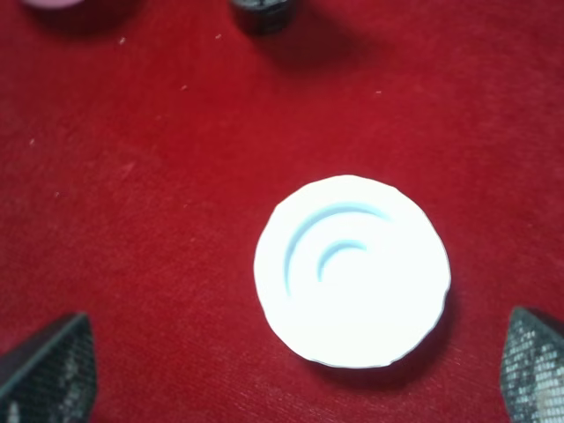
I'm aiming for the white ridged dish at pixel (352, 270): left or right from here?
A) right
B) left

A

